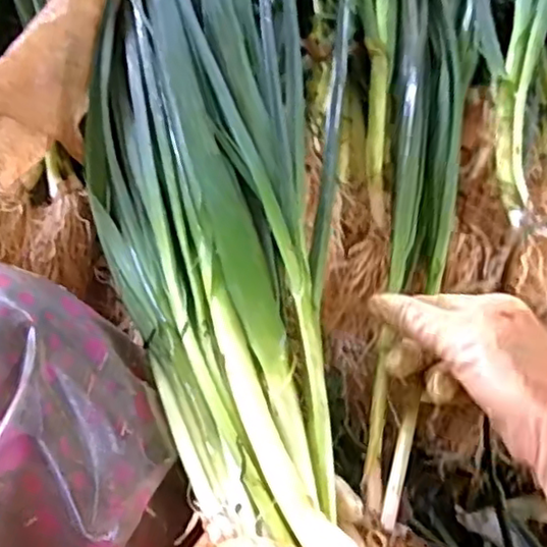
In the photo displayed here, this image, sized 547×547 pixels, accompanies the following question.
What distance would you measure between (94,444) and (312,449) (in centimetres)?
11.6

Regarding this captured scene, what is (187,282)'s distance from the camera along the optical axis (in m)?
0.416

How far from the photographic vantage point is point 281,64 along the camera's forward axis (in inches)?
19.61

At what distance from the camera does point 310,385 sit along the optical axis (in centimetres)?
37.7

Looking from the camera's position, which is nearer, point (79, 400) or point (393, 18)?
point (79, 400)

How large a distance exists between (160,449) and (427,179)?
28.5cm

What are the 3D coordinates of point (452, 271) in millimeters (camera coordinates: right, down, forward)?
(122, -2, 506)

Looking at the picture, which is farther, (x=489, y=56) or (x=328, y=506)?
(x=489, y=56)

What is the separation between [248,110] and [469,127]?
0.195m

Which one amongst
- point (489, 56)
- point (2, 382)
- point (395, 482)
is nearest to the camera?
point (2, 382)

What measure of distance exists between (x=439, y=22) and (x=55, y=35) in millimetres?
317

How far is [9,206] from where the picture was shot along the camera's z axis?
1.721 ft

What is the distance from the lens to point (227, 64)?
1.538ft

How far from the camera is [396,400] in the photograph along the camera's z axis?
16.91 inches

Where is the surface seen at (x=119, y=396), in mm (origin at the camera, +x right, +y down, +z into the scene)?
(-91, 72, 382)

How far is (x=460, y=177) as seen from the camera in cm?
54.2

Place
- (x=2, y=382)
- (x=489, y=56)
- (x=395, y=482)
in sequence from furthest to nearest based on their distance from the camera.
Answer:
(x=489, y=56), (x=395, y=482), (x=2, y=382)

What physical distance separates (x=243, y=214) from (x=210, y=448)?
13.7 cm

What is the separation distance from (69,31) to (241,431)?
1.139ft

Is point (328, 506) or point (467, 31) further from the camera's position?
point (467, 31)

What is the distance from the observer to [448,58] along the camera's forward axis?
22.42 inches

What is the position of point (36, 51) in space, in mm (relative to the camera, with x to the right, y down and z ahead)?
(-179, -168, 475)

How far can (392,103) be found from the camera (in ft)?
1.800
